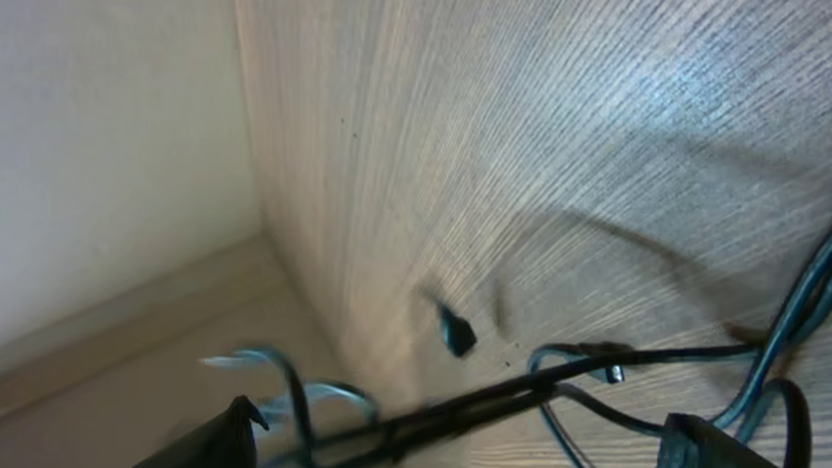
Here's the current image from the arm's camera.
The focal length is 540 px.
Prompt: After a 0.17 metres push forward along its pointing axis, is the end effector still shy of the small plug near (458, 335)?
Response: yes

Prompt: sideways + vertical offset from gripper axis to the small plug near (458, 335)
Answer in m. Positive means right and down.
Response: -0.008, 0.179

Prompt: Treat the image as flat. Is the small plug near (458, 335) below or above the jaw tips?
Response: above

